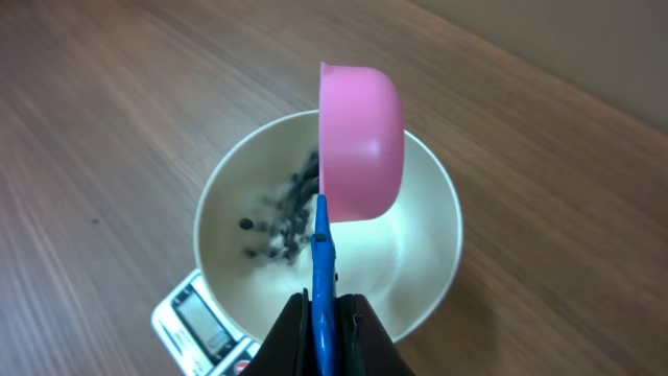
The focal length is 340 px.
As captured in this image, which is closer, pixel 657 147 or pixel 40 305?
pixel 40 305

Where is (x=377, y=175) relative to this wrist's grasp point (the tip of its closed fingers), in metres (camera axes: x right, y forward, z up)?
(0.019, 0.039, 0.039)

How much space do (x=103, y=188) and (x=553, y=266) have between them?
17.48 inches

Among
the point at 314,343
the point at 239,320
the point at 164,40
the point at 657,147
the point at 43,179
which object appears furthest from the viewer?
the point at 164,40

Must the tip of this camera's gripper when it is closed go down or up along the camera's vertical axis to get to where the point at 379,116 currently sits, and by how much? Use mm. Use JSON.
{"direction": "up", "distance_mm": 62}

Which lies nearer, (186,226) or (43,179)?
(186,226)

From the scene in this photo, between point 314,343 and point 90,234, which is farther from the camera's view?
point 90,234

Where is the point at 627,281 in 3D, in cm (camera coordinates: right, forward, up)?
(24.7, 27.8, -7.8)

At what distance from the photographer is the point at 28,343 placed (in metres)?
0.291

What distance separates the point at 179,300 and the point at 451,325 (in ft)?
0.737

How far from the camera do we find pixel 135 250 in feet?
1.059

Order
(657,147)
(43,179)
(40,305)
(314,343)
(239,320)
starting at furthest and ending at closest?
(43,179) > (657,147) > (40,305) > (239,320) > (314,343)

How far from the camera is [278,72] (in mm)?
417

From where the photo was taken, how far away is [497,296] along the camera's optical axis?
0.280m

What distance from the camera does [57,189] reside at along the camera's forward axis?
14.27 inches

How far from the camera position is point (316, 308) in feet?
0.256

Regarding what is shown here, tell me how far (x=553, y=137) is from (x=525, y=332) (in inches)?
7.88

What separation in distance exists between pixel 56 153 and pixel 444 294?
0.438 meters

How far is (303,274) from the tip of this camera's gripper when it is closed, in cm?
17.4

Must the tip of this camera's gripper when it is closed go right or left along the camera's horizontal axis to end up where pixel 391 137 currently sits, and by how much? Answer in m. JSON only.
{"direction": "right", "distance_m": 0.024}

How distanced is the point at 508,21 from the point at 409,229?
29.4 cm

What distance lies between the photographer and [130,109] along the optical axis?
408 mm

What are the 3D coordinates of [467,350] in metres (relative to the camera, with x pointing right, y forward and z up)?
(0.107, 0.264, -0.128)

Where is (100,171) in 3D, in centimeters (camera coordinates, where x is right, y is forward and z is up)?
(-25.2, 36.8, 1.7)

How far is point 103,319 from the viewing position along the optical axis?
0.295 m

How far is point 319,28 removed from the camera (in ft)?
1.476

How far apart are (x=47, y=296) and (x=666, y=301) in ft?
1.744
